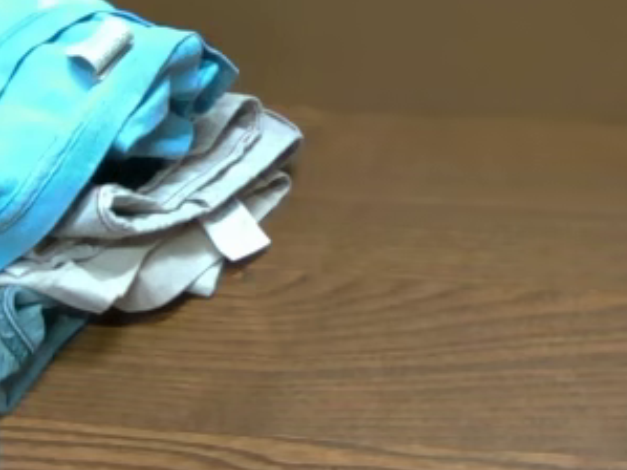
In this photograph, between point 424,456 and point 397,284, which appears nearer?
point 424,456

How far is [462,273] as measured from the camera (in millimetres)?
407

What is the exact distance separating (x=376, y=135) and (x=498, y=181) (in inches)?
4.52

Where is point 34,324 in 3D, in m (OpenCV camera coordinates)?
(-0.126, 0.040, 0.312)

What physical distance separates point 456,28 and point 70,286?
38.5cm

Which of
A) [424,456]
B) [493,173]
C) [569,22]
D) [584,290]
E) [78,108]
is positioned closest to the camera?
[424,456]

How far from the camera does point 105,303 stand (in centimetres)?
32.0

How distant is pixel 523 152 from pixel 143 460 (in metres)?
0.382

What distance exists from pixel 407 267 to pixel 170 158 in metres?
0.154

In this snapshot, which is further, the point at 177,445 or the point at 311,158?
the point at 311,158

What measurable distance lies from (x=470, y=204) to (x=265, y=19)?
23.7 cm

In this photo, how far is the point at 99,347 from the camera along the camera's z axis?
351 mm

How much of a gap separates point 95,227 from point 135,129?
5.0 centimetres

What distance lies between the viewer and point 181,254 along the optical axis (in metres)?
0.375

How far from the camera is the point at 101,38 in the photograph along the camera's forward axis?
0.327 m

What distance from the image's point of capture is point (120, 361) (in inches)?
13.51

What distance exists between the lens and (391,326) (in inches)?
14.45

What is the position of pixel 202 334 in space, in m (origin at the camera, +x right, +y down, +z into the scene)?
(-0.058, 0.052, 0.361)

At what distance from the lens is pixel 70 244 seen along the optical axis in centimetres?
32.6

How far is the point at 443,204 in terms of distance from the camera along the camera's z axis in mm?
473

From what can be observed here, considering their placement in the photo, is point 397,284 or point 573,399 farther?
point 397,284

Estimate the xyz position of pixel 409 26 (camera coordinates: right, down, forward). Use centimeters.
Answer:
(8.0, -17.4, 55.8)

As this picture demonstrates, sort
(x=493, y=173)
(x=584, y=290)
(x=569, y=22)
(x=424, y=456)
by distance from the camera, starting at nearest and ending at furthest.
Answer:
(x=424, y=456) → (x=584, y=290) → (x=493, y=173) → (x=569, y=22)
